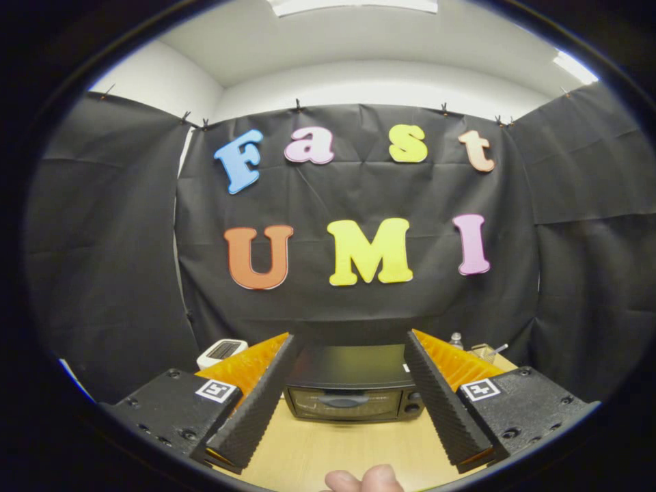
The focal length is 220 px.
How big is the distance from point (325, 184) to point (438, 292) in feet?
2.443

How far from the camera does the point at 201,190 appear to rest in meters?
0.973

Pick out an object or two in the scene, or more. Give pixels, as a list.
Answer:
- wooden desk (346,447)

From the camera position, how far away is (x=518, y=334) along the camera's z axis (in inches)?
29.37

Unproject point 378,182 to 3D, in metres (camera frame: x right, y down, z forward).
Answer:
(0.224, -0.337, 0.952)

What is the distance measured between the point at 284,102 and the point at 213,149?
56.4 centimetres

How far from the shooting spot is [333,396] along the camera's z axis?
392 millimetres

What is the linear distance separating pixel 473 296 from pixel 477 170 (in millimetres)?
770

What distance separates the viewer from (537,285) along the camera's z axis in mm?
773

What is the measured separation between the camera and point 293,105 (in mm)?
1093

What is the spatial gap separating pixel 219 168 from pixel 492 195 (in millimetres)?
1452

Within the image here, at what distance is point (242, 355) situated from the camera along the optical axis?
109 mm

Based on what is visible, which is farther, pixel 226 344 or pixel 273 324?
pixel 273 324

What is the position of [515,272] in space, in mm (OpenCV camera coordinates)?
(952, 157, 813)

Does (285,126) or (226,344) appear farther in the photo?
(285,126)

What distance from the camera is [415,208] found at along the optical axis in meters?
0.931

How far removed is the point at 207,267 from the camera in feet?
3.016

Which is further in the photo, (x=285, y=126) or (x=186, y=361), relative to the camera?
(x=285, y=126)
